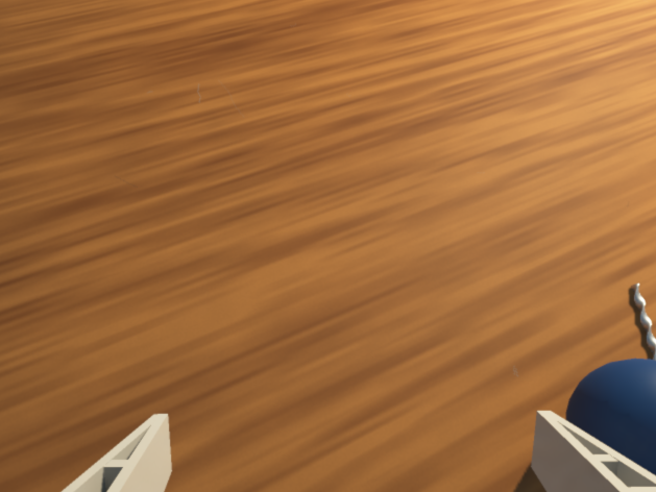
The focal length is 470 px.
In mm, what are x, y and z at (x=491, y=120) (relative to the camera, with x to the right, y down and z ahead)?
(83, -64, 239)

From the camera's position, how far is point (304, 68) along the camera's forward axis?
0.25 metres

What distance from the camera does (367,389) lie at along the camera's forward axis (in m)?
0.16

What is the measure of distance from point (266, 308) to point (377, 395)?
5.1 centimetres

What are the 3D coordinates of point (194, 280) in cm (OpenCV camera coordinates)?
(-5.1, 1.3, 17.9)

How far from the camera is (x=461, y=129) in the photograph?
23.4 cm

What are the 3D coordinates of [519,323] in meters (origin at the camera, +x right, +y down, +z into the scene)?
(0.072, 0.029, 0.179)

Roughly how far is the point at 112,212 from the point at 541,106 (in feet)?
0.71

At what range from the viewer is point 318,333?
0.17 m

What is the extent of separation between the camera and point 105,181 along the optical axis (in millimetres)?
202

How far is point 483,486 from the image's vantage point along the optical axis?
147 mm

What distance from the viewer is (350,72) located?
0.25 m

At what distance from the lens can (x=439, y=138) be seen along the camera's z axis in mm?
230

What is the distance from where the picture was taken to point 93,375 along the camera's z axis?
15.7cm

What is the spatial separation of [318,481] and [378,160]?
0.451 ft
